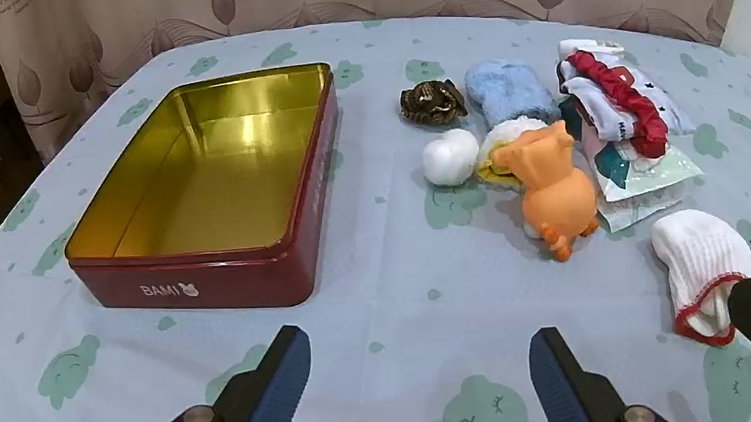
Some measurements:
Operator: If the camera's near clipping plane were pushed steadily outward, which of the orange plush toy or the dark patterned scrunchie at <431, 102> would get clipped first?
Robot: the orange plush toy
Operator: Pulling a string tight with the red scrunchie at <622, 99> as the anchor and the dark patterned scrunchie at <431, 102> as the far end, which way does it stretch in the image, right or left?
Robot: left
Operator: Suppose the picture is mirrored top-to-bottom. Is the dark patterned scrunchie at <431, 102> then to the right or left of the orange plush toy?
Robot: left
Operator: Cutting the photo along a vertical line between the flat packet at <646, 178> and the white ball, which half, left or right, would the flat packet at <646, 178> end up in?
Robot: right
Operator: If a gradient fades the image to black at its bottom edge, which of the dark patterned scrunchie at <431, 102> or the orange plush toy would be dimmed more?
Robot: the orange plush toy
